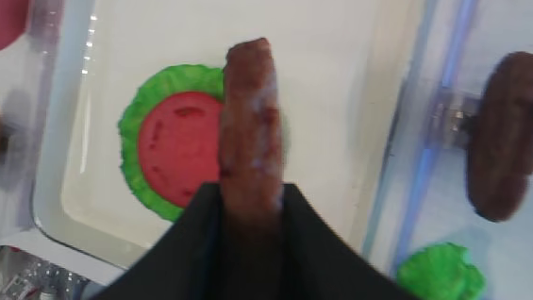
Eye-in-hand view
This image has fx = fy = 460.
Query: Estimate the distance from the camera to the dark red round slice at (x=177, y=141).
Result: 326mm.
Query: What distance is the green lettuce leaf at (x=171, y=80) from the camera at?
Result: 333mm.
